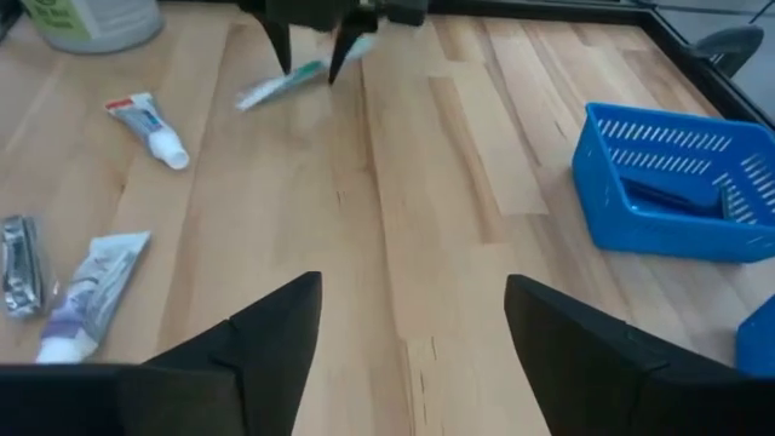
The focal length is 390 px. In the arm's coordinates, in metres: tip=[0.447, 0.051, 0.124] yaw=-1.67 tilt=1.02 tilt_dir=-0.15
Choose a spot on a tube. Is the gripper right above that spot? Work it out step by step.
Tube: pixel (81, 316)
Spot straight below the gripper: (380, 402)
Offset right in the picture ≈ -0.158 m
Offset up in the picture ≈ 0.031 m
Picture right, in the arm's axes = (cos(yaw), sin(yaw)) = (cos(-1.67), sin(-1.67)) = (-0.099, -0.995)
Picture up, in the arm's axes = (-sin(yaw), cos(yaw)) = (0.995, -0.099)
Move = offset right × picture right + offset up × picture up = -0.158 × (-0.099, -0.995) + 0.031 × (0.995, -0.099) = (0.046, 0.154) m
New position = tip + move = (0.447, 0.051) + (0.046, 0.154) = (0.493, 0.205) m
Distance to move = √(0.046² + 0.154²) = 0.161 m
Lined up (within 0.02 m)? 0.161 ≥ 0.02, so no
